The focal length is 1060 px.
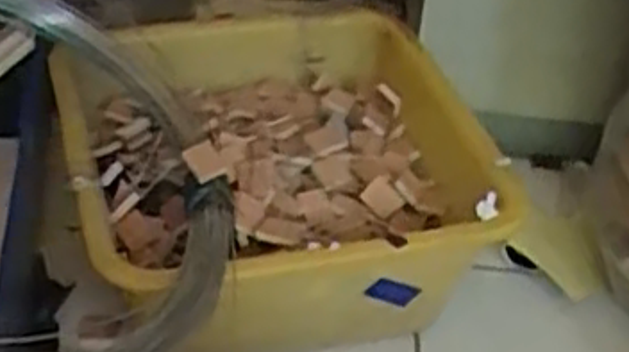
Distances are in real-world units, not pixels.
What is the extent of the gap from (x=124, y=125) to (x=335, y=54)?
174 mm

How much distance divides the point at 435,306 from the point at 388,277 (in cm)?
6.8

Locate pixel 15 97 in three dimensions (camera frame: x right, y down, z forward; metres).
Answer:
(-0.224, -0.059, 0.793)

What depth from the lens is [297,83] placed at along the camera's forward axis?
0.825 m

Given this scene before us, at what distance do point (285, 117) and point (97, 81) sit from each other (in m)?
0.136

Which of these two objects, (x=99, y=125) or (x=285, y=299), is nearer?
(x=285, y=299)

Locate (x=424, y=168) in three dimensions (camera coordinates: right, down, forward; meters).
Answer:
(0.078, -0.005, 0.758)

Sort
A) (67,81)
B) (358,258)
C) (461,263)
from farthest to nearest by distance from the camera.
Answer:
(67,81)
(461,263)
(358,258)

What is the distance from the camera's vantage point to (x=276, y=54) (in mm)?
842

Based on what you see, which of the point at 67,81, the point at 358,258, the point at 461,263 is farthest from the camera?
the point at 67,81

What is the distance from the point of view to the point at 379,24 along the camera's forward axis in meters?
0.810

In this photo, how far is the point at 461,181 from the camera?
2.435 feet

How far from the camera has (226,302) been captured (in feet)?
1.936

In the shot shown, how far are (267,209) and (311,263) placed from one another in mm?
63

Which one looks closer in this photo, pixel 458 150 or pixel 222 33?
pixel 458 150

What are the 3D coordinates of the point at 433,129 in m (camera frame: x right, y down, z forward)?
(0.085, -0.033, 0.759)

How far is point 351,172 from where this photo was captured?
732 millimetres

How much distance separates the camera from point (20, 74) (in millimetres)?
758

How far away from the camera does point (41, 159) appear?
2.314 ft

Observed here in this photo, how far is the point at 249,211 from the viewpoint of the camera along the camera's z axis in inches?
25.74

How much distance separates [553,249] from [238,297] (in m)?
0.291

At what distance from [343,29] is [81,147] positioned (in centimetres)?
21.9

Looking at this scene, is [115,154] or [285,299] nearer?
[285,299]
